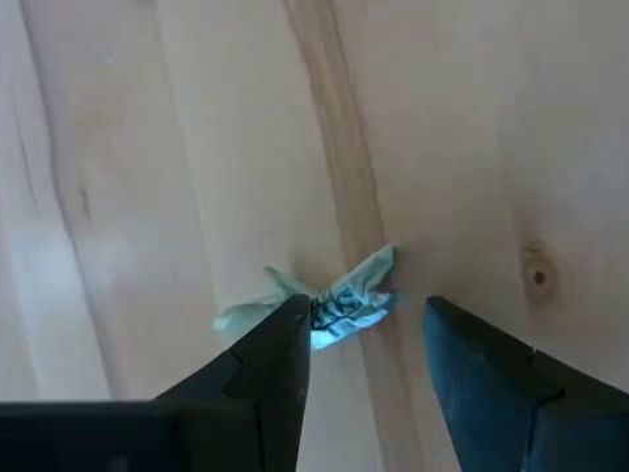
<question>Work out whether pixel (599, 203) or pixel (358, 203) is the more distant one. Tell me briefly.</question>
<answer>When pixel (599, 203) and pixel (358, 203) are compared by camera distance, the farther is pixel (358, 203).</answer>
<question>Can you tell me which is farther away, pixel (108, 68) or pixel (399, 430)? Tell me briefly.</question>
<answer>Seen from the camera, of pixel (108, 68) and pixel (399, 430) the further one is pixel (108, 68).</answer>
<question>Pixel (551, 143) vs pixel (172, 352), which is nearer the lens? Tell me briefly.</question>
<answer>Comparing pixel (551, 143) and pixel (172, 352), the smaller distance from the camera belongs to pixel (551, 143).</answer>
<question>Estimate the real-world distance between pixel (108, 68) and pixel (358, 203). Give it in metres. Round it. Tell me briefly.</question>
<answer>The segment joining pixel (108, 68) and pixel (358, 203) has a length of 0.09 m.</answer>
